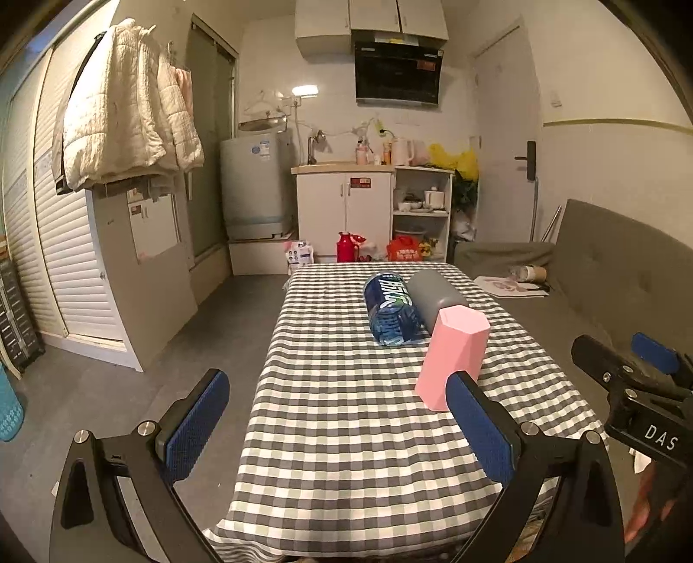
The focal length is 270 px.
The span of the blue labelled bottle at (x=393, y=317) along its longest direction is 10.9 centimetres.
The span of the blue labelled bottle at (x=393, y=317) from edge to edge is 5.8 centimetres.
